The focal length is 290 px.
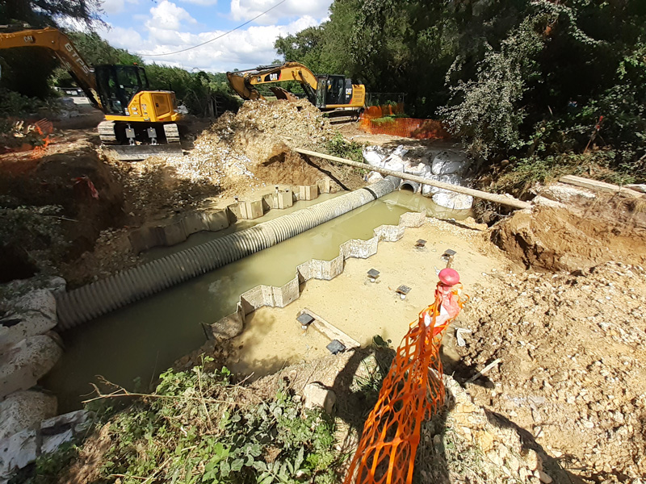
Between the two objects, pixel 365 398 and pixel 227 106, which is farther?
pixel 227 106

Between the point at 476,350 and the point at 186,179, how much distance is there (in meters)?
10.2

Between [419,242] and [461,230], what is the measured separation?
1.84 m

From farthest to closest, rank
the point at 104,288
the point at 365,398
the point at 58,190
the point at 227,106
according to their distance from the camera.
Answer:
1. the point at 227,106
2. the point at 58,190
3. the point at 104,288
4. the point at 365,398

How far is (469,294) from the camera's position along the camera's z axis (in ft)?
20.4

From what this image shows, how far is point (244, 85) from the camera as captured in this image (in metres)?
13.5

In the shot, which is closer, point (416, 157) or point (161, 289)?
point (161, 289)

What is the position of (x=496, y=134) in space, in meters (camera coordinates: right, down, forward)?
(5.31, -3.30, 8.78)

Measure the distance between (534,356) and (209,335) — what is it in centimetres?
523

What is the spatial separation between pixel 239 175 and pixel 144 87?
448 centimetres

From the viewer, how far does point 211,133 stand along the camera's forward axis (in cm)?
1244

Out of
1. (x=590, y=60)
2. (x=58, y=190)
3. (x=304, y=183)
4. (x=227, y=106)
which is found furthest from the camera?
(x=227, y=106)

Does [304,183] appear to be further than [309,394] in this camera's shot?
Yes

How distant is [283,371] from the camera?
3.91m

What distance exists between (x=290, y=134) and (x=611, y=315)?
1168cm

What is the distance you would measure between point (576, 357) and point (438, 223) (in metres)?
5.61

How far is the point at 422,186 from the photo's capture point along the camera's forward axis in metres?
11.8

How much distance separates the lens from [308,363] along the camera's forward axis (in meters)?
4.16

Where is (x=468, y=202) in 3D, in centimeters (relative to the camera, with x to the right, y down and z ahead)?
(535, -144, 1052)

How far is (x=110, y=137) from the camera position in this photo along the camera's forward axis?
1013 centimetres

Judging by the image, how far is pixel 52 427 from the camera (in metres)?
3.25

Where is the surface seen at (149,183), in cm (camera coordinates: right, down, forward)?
(-585, -198, 968)

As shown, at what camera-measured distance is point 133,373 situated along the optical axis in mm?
4648
